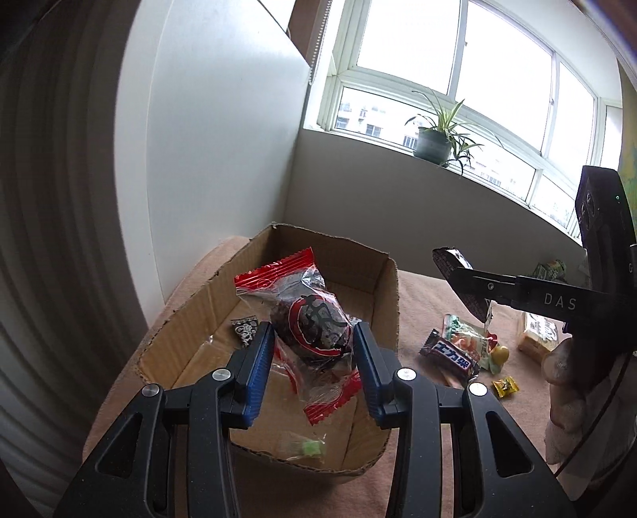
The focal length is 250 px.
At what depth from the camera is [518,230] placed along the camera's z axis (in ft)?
2.33

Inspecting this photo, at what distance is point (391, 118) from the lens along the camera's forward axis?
1246 mm

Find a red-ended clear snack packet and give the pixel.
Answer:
(309,327)

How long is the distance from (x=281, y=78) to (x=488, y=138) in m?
1.52

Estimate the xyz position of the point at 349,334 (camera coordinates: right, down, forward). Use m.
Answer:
(0.017, 0.033, 0.112)

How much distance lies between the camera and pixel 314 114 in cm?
79.7

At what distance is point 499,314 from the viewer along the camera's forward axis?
34.3 centimetres

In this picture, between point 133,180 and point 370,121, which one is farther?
point 370,121

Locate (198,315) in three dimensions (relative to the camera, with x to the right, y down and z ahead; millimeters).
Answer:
(-102, 45, 196)

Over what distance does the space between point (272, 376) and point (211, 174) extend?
0.24 m

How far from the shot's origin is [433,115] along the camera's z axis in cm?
116.2

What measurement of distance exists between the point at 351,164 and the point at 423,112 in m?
0.95

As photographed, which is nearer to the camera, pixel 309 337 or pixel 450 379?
pixel 309 337

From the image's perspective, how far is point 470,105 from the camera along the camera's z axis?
109.1 centimetres

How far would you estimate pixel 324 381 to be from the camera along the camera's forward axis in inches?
4.26

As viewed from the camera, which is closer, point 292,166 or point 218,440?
point 218,440

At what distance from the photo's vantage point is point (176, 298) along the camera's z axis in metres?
0.24

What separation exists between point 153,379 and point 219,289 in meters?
0.11

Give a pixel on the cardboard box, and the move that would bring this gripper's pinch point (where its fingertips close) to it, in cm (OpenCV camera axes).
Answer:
(279, 247), offset (-4.8, -5.8, 20.5)
